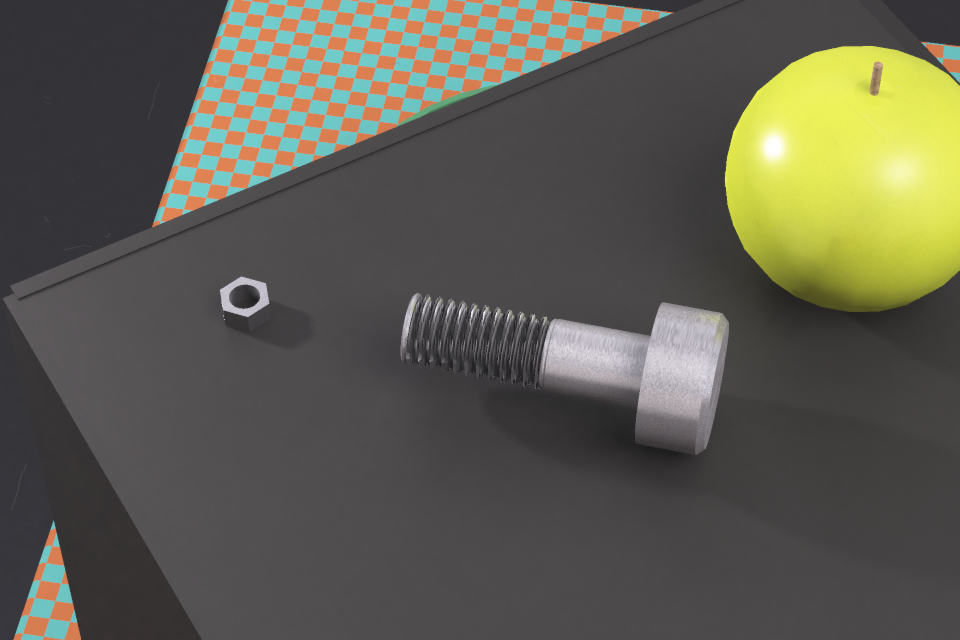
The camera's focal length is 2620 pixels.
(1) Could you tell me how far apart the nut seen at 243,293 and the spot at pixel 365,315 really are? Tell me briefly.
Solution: About 35 mm.
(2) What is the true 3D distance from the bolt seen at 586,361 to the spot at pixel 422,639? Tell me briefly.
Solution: I get 85 mm.
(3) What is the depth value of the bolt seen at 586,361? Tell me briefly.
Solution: Around 686 mm.
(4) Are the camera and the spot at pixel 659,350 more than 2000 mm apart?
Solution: No.
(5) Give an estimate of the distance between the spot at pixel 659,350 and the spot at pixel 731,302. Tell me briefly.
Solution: Best guess: 64 mm.
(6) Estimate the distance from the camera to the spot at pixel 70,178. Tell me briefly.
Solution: It's roughly 2022 mm from the lens.
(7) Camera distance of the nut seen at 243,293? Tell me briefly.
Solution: The camera is 732 mm from the nut seen at 243,293.
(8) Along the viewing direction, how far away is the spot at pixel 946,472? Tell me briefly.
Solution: The spot at pixel 946,472 sits about 695 mm away.
